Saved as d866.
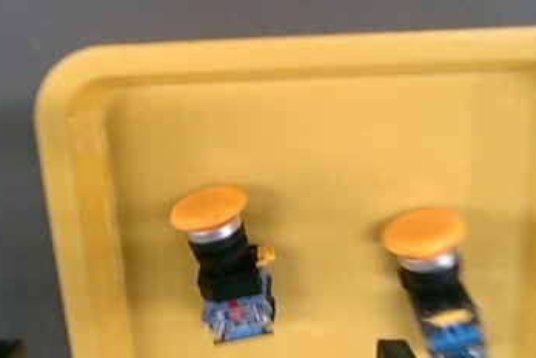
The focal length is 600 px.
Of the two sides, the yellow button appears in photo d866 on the right.
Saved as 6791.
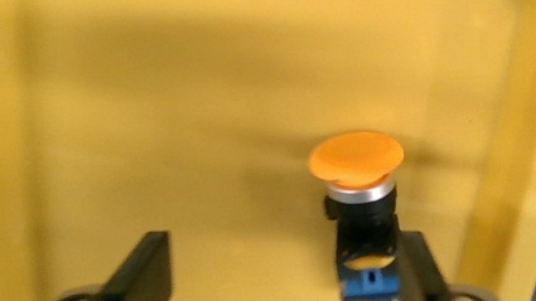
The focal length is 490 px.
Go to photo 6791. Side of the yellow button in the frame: right.
